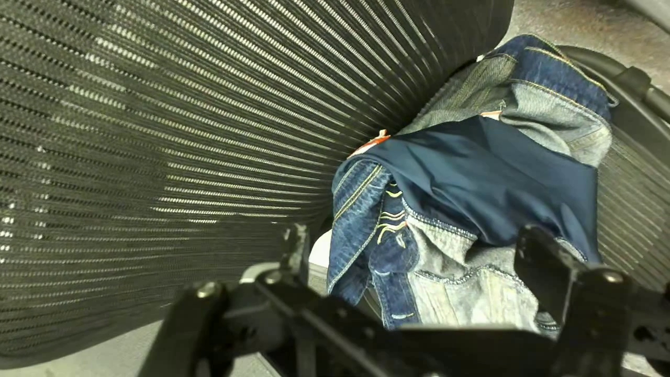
As the crow flies, the jeans near column 491, row 172 to the point at column 177, row 310 is 320mm.
As the crow flies, the point at column 29, row 257 to the point at column 363, row 249 is 317mm.
As the crow flies, the point at column 32, row 68 to the point at column 260, row 289 is 188mm.
